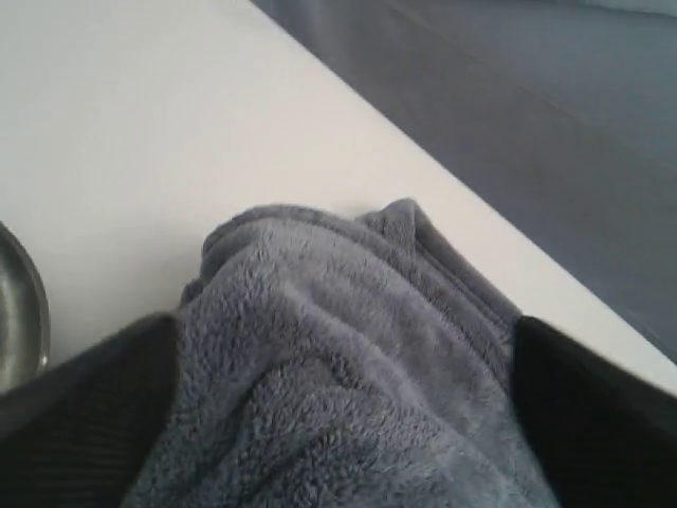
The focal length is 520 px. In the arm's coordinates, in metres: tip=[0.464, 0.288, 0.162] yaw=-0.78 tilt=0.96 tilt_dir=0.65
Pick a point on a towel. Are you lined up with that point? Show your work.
Towel: at (346, 346)
Spot straight below the gripper: (301, 438)
Error right in the image ≈ 0.016 m
Error up in the image ≈ 0.036 m
Image right, in the arm's axes = (cos(yaw), sin(yaw)) = (cos(-0.78), sin(-0.78)) = (0.711, -0.703)
Image up, in the arm's axes = (-sin(yaw), cos(yaw)) = (0.703, 0.711)
Move = error right × image right + error up × image up = 0.016 × (0.711, -0.703) + 0.036 × (0.703, 0.711) = (0.037, 0.014) m
Target = tip + move = (0.464, 0.288) + (0.037, 0.014) = (0.501, 0.302) m
Length of the move = √(0.037² + 0.014²) = 0.040 m
Lined up (within 0.02 m)? 0.040 ≥ 0.02, so no
